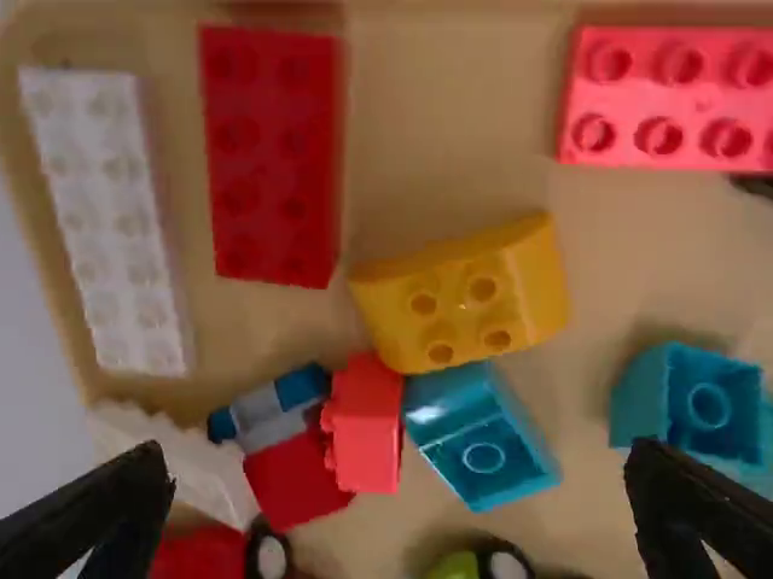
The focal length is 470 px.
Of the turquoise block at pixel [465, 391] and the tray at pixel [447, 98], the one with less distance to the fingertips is the turquoise block.
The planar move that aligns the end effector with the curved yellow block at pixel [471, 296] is 21 mm right and 14 mm up.
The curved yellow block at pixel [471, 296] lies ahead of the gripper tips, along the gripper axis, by 49 mm.
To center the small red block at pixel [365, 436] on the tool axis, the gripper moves 10 mm left and 30 mm down.
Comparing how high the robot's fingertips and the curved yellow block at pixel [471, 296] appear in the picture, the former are lower.
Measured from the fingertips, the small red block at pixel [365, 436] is 51 mm away.
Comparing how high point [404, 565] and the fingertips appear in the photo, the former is lower.
